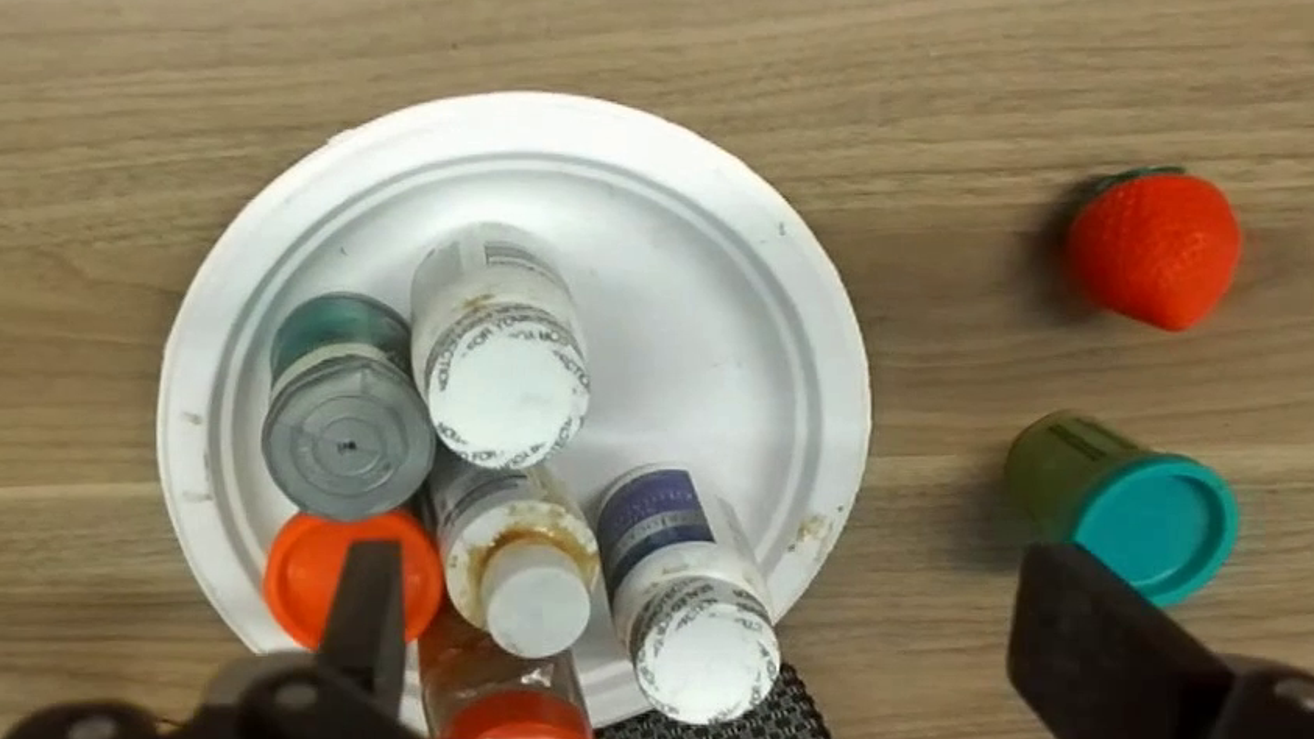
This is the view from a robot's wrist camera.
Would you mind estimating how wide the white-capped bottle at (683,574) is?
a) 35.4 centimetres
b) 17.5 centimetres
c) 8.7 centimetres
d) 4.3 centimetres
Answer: d) 4.3 centimetres
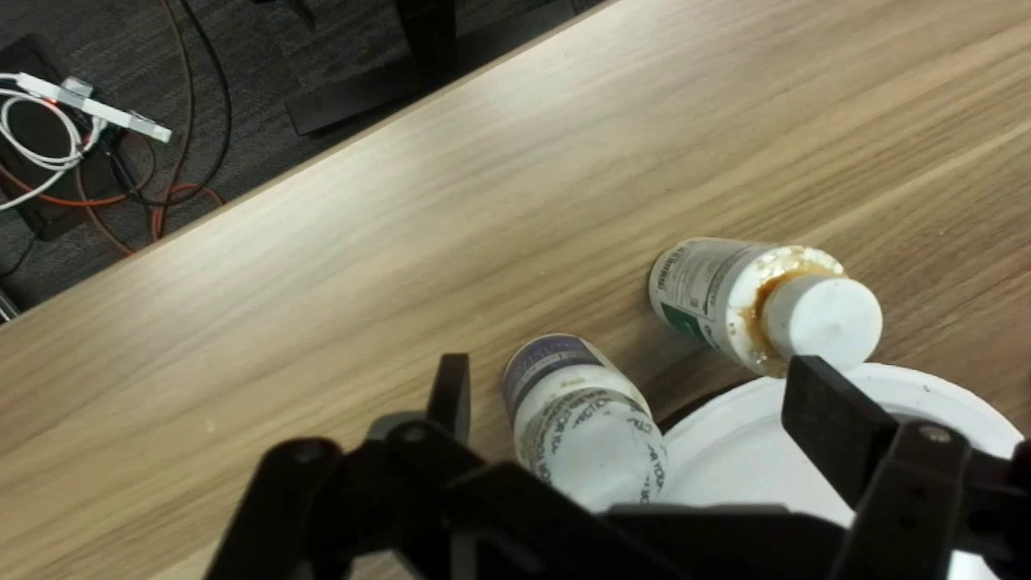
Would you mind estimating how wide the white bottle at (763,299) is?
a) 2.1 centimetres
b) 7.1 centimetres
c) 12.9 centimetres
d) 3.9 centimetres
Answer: d) 3.9 centimetres
